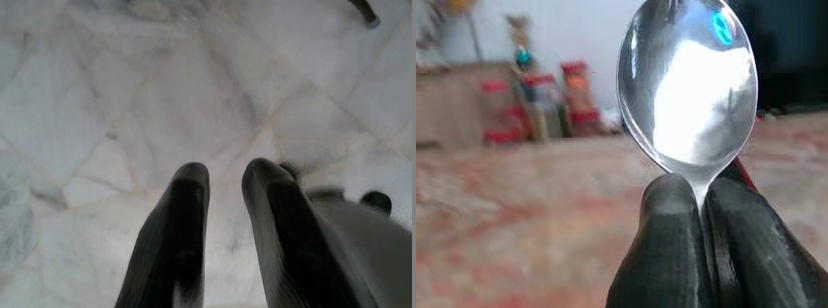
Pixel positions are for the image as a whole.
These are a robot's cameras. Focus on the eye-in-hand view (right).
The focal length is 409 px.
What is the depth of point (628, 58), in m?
0.116
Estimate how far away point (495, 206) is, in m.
0.569
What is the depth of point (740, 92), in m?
0.120
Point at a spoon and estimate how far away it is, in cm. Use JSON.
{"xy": [688, 79], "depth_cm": 11.7}
